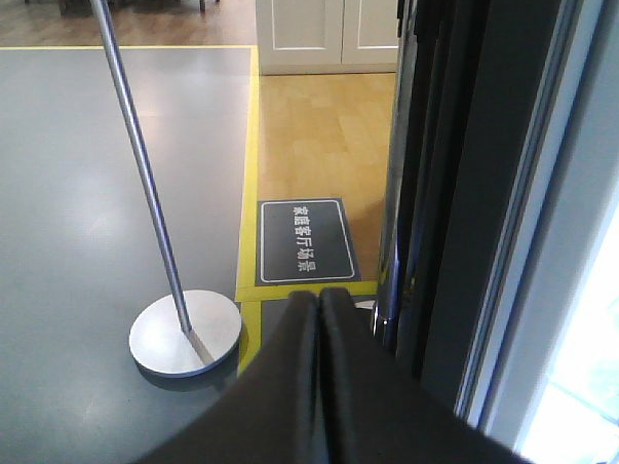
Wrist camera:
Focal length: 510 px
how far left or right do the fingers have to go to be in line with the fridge Right 5.3 inches.
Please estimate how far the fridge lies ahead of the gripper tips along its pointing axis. 7.3 inches.
